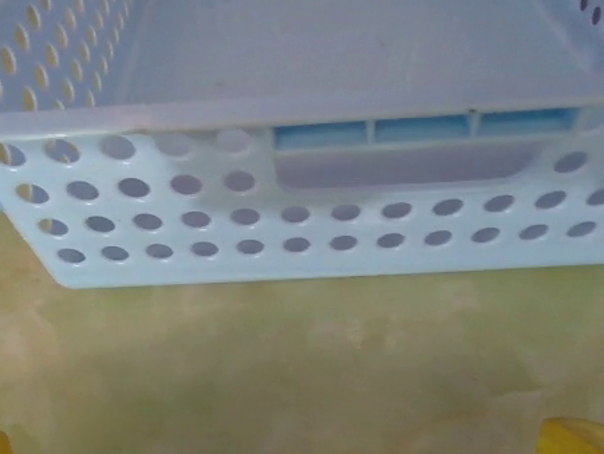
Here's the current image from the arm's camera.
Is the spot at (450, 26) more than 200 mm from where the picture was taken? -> yep
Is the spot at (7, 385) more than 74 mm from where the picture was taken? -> yep
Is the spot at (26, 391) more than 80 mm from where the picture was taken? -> yep
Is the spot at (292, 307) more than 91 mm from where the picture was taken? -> yep
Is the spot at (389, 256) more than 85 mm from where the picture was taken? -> yep
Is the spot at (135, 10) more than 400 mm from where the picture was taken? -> nope
